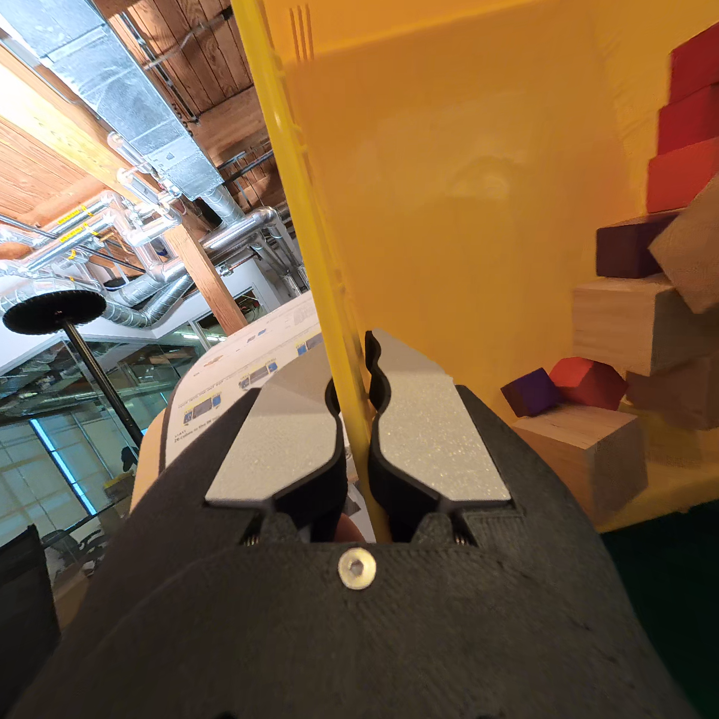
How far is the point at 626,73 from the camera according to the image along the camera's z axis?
167mm

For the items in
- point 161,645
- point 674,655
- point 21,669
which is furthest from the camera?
point 21,669

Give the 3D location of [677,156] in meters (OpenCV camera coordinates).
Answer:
(0.156, -0.099, 0.147)

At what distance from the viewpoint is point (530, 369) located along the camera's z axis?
0.181 metres

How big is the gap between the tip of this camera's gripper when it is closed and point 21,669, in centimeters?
133.5

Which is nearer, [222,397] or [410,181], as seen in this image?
[410,181]

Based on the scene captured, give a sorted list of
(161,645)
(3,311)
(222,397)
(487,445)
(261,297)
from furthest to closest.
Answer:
1. (261,297)
2. (3,311)
3. (222,397)
4. (487,445)
5. (161,645)

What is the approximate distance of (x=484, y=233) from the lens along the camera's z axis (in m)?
0.176

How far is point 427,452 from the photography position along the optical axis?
0.240 ft

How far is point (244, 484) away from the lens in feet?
0.216

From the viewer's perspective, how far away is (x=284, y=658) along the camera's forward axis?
1.59 inches

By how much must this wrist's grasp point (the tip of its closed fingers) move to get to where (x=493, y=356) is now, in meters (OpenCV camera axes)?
(0.079, 0.008, 0.037)

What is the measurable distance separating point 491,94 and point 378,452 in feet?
0.696

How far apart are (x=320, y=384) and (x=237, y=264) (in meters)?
4.311

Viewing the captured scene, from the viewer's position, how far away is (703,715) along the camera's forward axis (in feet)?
0.465

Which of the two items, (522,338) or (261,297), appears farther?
(261,297)

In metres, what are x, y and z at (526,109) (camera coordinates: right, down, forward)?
(0.096, -0.144, 0.173)

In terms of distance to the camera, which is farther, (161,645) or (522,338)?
(522,338)

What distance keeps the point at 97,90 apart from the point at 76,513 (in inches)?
237.32

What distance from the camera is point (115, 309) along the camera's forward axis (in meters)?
3.001

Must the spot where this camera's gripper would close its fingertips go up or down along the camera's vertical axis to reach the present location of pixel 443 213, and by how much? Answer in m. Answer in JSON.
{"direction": "up", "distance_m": 0.074}

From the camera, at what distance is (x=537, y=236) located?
177mm

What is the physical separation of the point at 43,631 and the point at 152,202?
2.340 m

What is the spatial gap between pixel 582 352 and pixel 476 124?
0.141 m

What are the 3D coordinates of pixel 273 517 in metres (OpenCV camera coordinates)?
(-0.017, 0.031, 0.060)

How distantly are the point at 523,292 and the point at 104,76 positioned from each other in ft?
7.053

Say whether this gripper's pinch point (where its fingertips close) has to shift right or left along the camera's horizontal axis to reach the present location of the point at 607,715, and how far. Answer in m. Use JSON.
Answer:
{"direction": "right", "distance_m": 0.029}
